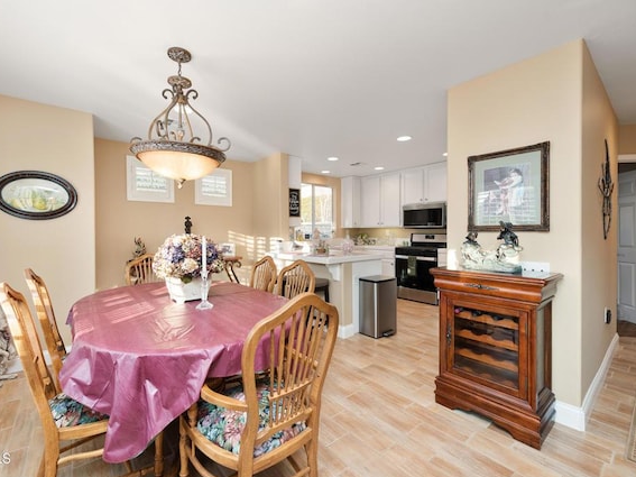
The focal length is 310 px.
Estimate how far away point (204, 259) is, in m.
1.912
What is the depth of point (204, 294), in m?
1.937
